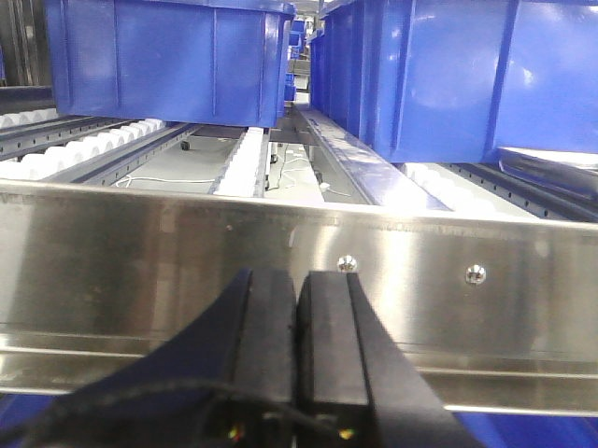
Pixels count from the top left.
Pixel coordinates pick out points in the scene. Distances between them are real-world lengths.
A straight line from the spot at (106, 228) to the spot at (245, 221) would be 0.058m long.
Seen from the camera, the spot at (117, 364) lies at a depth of 0.210m.
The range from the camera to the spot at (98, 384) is 0.065m.
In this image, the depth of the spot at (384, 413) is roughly 0.066m.
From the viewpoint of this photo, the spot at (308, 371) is 0.076m away.
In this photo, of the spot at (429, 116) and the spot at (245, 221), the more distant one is the spot at (429, 116).
